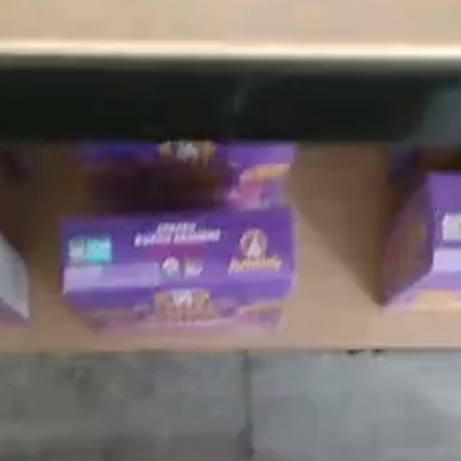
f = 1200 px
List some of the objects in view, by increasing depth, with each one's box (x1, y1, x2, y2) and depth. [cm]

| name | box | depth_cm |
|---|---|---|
| purple box | [62, 208, 295, 329] | 70.9 |
| purple box | [78, 140, 297, 212] | 80.2 |

